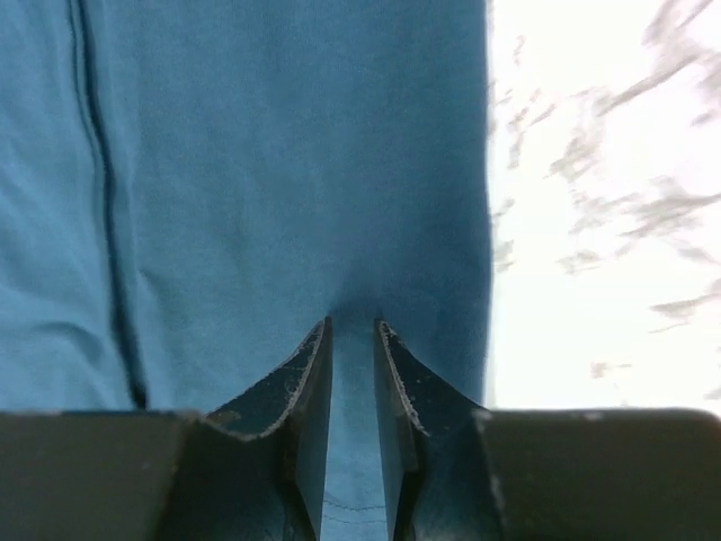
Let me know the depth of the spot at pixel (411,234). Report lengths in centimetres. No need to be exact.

Roughly 14 cm from the viewpoint.

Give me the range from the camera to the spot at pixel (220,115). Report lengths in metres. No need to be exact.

I'd estimate 0.14 m.

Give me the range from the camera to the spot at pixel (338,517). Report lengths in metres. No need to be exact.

I'd say 0.17 m.

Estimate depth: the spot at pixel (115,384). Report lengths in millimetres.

About 175 mm.

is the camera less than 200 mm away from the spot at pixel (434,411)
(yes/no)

yes

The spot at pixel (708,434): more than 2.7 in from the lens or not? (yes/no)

no

